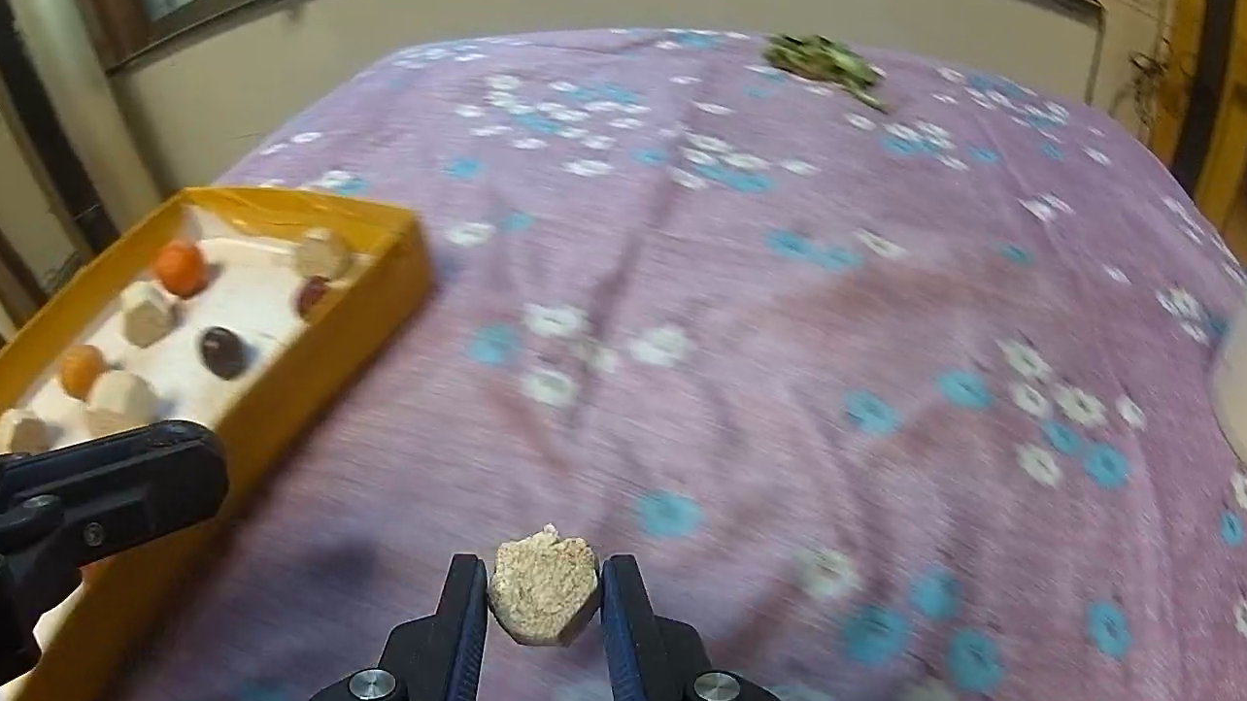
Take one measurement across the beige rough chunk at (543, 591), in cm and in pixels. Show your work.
Actual size: about 2.3 cm
Edge pixels: (543, 529), (543, 645)
Apparent size = 645 - 529 = 116 px
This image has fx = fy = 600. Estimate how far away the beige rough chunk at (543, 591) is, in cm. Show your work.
Depth = focal length * actual size / apparent size = 600 * 2.3 / 116 = 11.9 cm
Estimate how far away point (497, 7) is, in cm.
108.4
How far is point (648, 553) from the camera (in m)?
0.179
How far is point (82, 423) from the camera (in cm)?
26.4
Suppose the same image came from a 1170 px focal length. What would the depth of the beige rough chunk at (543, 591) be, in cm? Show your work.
Depth = focal length * actual size / apparent size = 1170 * 2.3 / 116 = 23.2 cm
